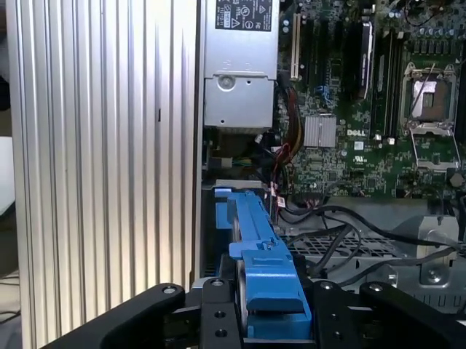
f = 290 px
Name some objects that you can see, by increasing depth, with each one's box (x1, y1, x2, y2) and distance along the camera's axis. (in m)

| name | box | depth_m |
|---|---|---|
| black cable | [339, 247, 455, 287] | 0.337 |
| black cable | [285, 225, 347, 246] | 0.410 |
| green computer motherboard | [279, 0, 466, 198] | 0.415 |
| black cable | [321, 181, 352, 205] | 0.421 |
| black cable | [300, 205, 460, 250] | 0.421 |
| black cable | [284, 206, 313, 216] | 0.421 |

